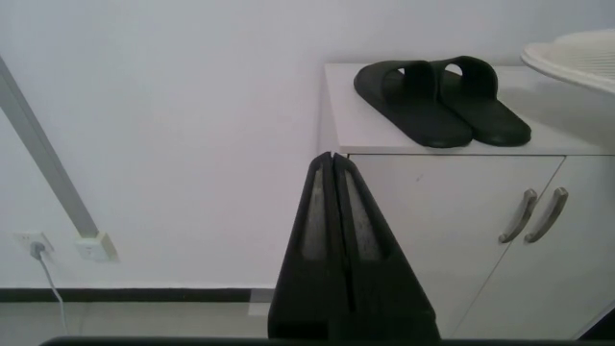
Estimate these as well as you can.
Work out how far point (527,118) is from the camera's viewpoint. 42.7 centimeters
Compute the norm of the vector from point (40,85) to point (522,110). 85.8 centimeters
Using depth, how far is point (527,118) from point (330,102)? 27.3 centimeters
Find the distance between point (455,51) and point (607,277). 49.6 centimeters
How far into the scene is point (330,102), counting from the camera? 44.8 centimeters
Give the depth of point (455,51) relative to the camera. 60.8 centimeters
